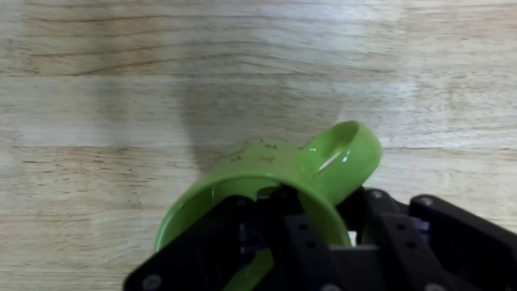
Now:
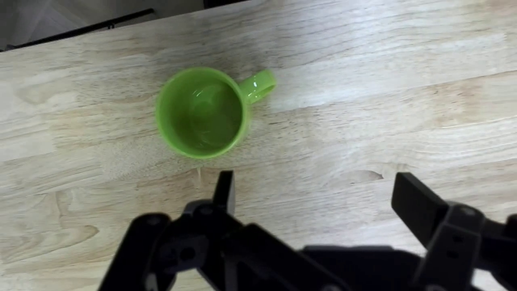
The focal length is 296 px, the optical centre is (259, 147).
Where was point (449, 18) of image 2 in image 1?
[330, 39]
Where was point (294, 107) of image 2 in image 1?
[62, 142]
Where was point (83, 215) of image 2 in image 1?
out of view
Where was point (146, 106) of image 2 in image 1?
out of view
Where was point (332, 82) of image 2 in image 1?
[124, 114]
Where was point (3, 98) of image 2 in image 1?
out of view
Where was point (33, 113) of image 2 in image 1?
out of view
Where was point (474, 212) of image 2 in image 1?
on the gripper
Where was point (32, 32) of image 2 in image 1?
out of view
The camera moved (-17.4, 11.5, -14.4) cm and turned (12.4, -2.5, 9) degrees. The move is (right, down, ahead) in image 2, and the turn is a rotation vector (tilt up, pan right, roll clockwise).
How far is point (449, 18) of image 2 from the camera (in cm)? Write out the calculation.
Match in image 1: (330, 39)
Lens distortion: small
Without the rotation = (330, 39) rotated by (-12.4, 2.5, -9) degrees = (327, 96)
Disparity in x = 327 - 449 = -122 px
Pixels from centre = 327 - 259 = 68 px
Depth = (focal length * move right - pixels from centre * move ahead) / disparity = (296 * (-17.4) - 68 * (-14.4)) / (-122) = (-5150.4 - (-979.2)) / (-122) = -4171.2 / (-122) = 34.2 cm
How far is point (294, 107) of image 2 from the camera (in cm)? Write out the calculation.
Match in image 1: (62, 142)
Lens distortion: small
Without the rotation = (62, 142) rotated by (-12.4, 2.5, -9) degrees = (81, 236)
Disparity in x = 81 - 294 = -213 px
Pixels from centre = 81 - 259 = -178 px
Depth = (focal length * move right - pixels from centre * move ahead) / disparity = (296 * (-17.4) - (-178) * (-14.4)) / (-213) = (-5150.4 - 2563.2) / (-213) = -7713.6 / (-213) = 36.2 cm
